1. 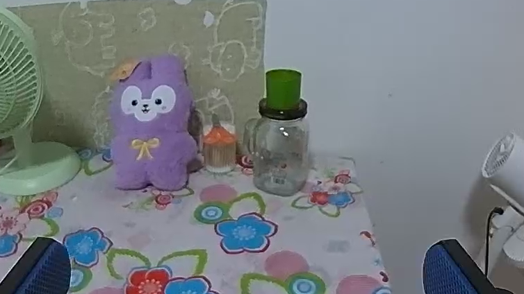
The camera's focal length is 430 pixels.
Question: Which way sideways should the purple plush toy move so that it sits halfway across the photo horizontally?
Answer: right

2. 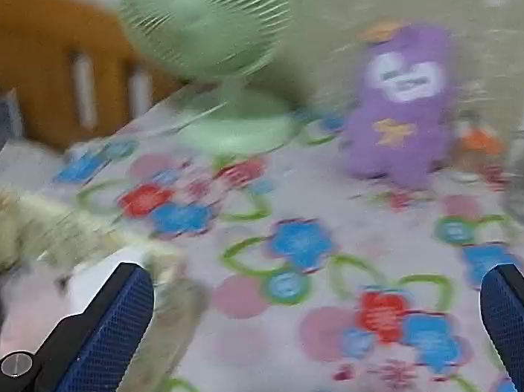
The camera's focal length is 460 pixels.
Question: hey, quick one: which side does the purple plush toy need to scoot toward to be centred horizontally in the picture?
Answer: left

